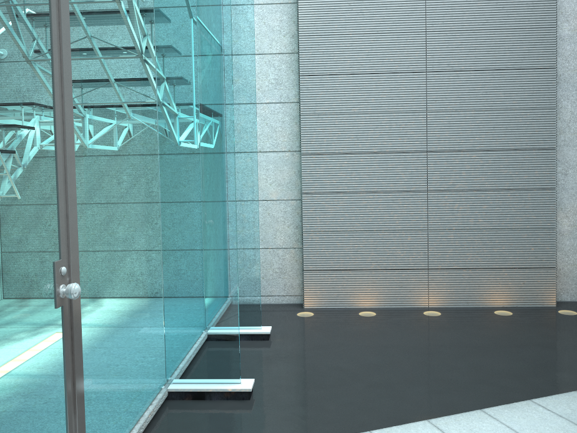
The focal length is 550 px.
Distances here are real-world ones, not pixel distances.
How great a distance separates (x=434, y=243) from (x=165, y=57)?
265cm

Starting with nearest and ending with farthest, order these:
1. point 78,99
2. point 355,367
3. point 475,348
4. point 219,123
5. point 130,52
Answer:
point 78,99 < point 130,52 < point 219,123 < point 355,367 < point 475,348

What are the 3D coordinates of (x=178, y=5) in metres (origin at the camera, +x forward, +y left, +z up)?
(2.66, 0.54, 1.03)

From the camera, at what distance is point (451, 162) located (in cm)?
432

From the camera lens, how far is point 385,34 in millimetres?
4264

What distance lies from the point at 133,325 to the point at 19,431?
2.87 ft

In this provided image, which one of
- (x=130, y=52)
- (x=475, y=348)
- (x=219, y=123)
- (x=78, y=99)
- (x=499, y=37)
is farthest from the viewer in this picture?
(x=499, y=37)

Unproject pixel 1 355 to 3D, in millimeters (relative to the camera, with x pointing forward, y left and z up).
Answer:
(1412, 721, -349)

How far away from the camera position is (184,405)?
2.72 metres

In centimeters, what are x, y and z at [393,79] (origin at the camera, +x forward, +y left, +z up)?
(429, -82, 107)

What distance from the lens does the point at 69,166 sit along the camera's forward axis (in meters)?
1.76

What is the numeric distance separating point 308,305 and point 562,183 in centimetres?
228

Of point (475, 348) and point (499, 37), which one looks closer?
point (475, 348)

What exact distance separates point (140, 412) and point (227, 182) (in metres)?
1.11

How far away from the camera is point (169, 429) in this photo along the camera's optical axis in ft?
8.10

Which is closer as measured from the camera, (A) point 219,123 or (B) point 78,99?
(B) point 78,99

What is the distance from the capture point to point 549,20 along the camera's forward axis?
4178 millimetres

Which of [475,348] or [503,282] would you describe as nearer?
[475,348]

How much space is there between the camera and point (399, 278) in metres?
4.43

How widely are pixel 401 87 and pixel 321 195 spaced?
1058 mm

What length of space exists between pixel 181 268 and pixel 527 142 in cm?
294

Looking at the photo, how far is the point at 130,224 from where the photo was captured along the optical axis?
7.64 ft

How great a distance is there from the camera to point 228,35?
2658 mm
